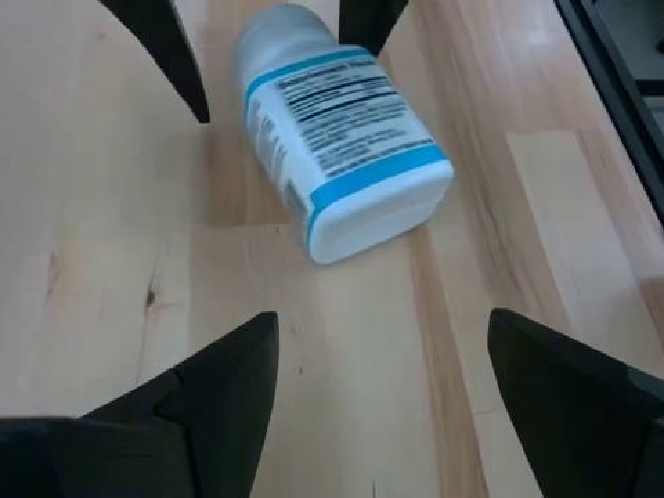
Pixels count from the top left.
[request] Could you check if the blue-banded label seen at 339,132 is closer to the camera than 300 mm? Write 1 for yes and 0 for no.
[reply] 1
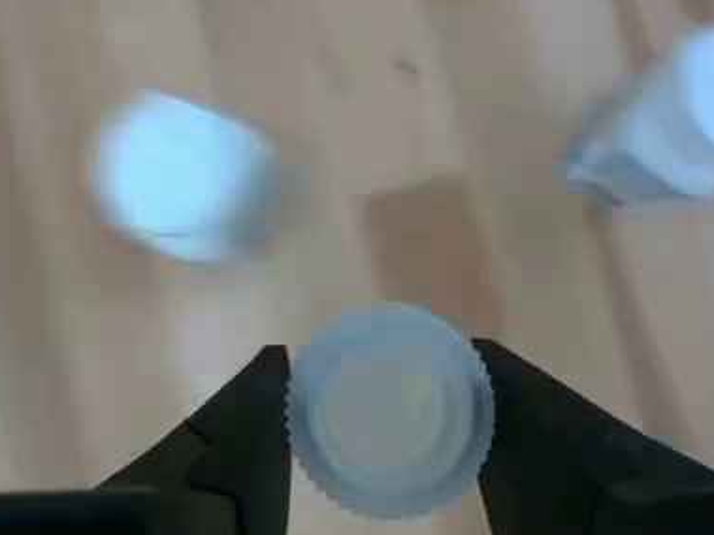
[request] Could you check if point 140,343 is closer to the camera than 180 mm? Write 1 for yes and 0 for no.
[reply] 0
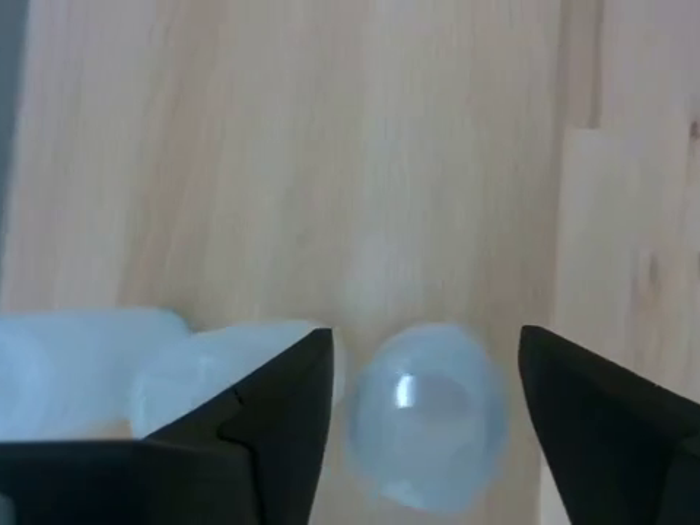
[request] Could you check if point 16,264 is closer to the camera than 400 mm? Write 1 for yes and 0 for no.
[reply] 1
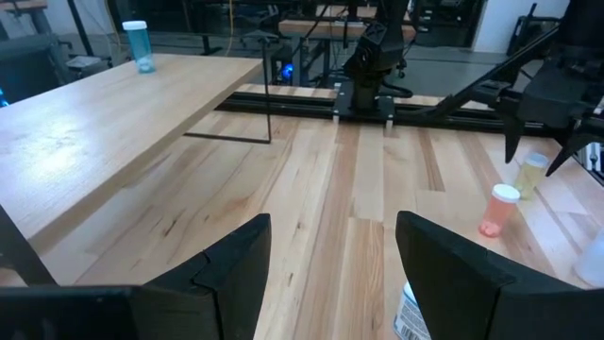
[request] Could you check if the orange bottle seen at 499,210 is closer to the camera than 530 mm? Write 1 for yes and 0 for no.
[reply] 1
